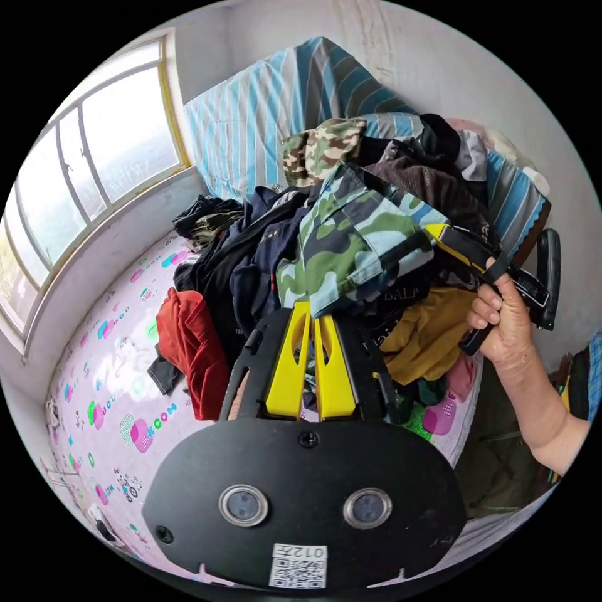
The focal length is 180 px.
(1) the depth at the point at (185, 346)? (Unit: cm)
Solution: about 40.6 cm
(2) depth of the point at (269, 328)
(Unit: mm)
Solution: about 97 mm
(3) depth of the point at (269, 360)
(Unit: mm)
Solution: about 79 mm
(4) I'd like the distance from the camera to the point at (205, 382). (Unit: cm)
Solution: about 39.4 cm
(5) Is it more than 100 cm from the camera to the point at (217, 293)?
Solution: no
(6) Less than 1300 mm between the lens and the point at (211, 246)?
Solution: yes
